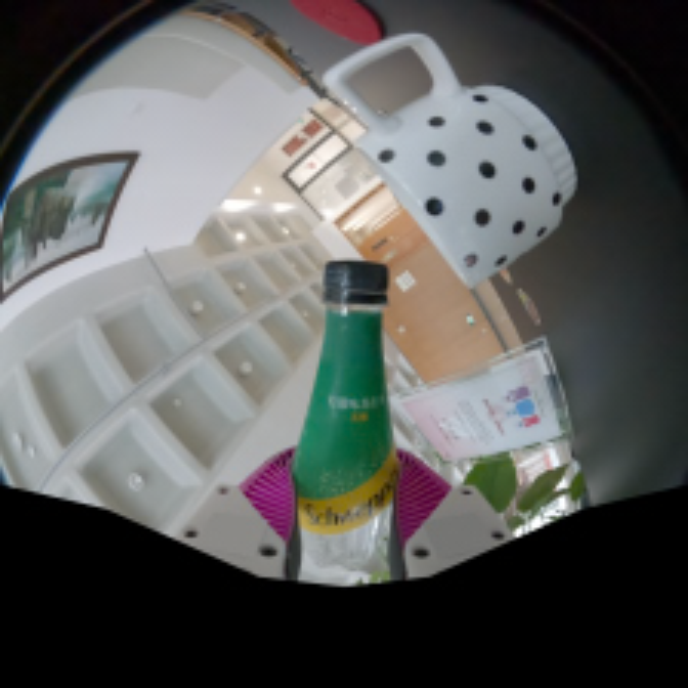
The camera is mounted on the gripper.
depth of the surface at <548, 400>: 0.35m
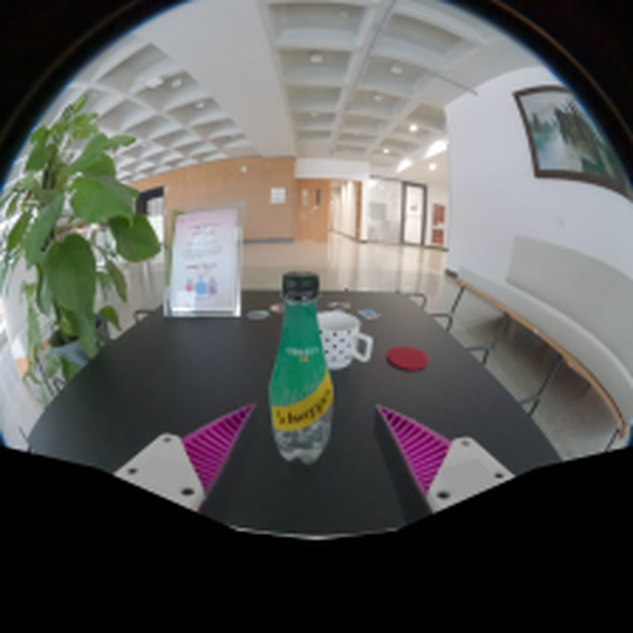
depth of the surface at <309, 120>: 4.33m
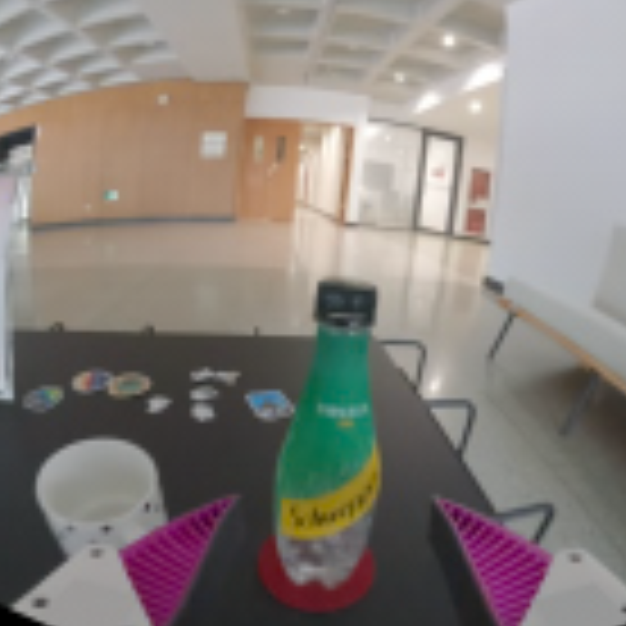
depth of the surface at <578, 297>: 2.22m
